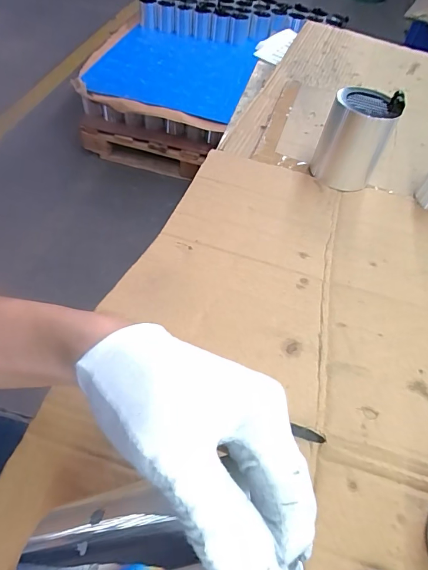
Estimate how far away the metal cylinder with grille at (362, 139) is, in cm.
52.3
